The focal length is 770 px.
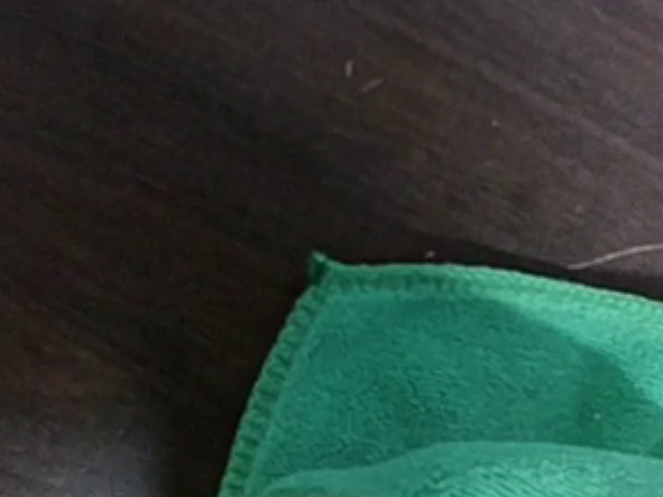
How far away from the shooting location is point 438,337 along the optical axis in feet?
0.56

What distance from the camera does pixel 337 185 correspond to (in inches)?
6.59

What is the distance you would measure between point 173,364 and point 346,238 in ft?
0.15

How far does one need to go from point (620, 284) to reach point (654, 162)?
1.33 inches

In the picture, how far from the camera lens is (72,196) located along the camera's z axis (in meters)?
0.15

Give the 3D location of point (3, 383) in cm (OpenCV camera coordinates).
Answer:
(-6.8, 2.8, 15.0)

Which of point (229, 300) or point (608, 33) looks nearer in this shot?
point (229, 300)

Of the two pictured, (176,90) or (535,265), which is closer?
(176,90)

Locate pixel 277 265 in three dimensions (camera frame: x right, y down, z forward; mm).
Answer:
(-11, 4, 164)

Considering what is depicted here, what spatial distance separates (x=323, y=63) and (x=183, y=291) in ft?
0.19

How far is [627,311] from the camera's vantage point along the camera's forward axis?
179 millimetres

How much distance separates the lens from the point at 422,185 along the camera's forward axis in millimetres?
172

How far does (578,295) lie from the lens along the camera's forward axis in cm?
17.6

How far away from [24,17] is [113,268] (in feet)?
0.18

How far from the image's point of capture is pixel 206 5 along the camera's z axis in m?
0.16

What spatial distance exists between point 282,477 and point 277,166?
6.6cm

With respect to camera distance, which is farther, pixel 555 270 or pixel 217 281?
pixel 555 270

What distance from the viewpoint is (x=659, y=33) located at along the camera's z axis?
189 mm

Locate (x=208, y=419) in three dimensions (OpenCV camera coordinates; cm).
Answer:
(-2.6, 3.6, 16.1)

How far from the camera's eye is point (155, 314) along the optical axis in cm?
15.8

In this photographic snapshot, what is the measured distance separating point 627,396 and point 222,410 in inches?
3.91
